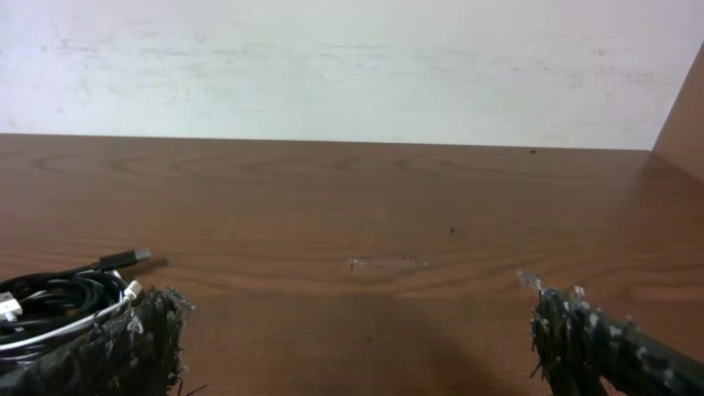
far object point (441, 338) vs point (525, 242) ... Point (525, 242)
depth reading for point (420, 311) ... 310mm
point (499, 151) observed depth ... 614mm
distance between point (441, 215) and point (499, 151) ... 249mm
point (506, 331) → point (404, 251) length ... 123mm
camera-to-point (404, 251) distance ... 377mm
